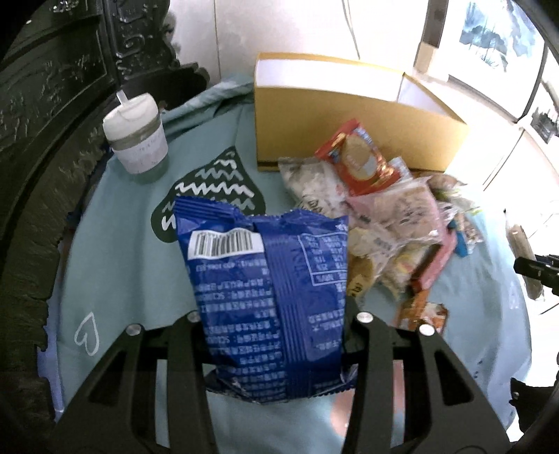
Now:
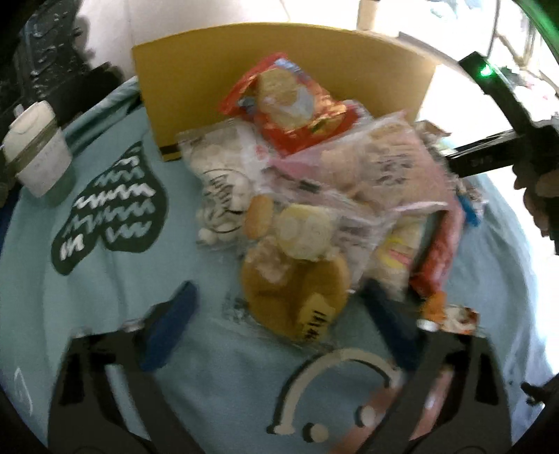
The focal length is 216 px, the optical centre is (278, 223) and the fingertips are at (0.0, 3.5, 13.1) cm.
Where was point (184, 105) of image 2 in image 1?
[286, 138]
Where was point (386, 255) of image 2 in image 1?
[399, 264]
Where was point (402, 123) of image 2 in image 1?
[425, 186]
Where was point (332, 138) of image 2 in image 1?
[381, 190]
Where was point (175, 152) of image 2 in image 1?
[269, 166]
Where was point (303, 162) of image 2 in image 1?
[363, 203]
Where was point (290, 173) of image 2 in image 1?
[355, 207]
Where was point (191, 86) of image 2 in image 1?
[294, 127]
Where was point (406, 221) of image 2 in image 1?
[415, 246]
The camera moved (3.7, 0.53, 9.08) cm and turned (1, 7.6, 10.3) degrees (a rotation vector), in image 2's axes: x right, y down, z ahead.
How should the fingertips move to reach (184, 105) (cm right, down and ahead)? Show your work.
In image 1: (286, 138)
Lens distortion: too large to triangulate
Depth by eye: about 14.6 cm
Right of the camera: about -7.8 cm
Down from the camera: about -9.7 cm
From the fingertips = (right, down, depth) - fingertips = (-7.8, -9.7, 14.6) - (0.0, 3.5, 13.1) = (-7.8, -13.2, 1.5) cm
Between the fingers? no
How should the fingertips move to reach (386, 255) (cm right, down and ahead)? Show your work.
In image 1: (399, 264)
Lens distortion: too large to triangulate
Depth by eye: about 11.2 cm
Right of the camera: about 6.2 cm
Down from the camera: about 1.9 cm
From the fingertips = (right, down, depth) - fingertips = (6.2, 1.9, 11.2) - (0.0, 3.5, 13.1) = (6.2, -1.6, -1.9) cm
Between the fingers? no
